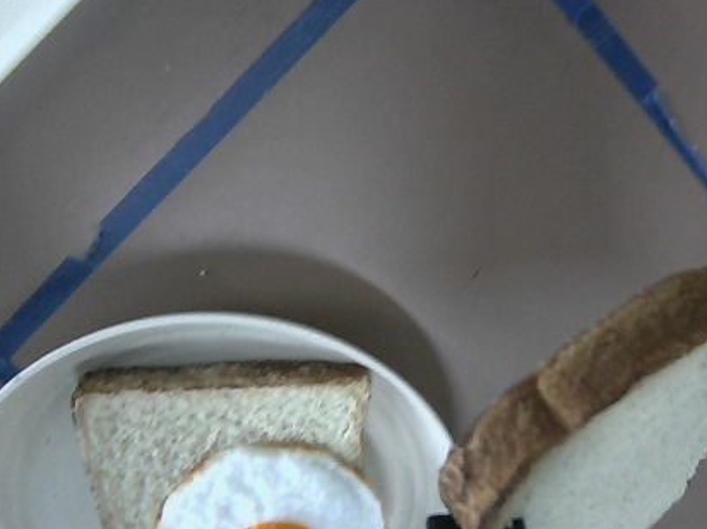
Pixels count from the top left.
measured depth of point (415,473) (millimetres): 327
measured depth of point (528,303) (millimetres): 309
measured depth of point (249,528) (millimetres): 306
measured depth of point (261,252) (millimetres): 295
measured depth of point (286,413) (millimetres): 298
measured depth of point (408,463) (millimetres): 324
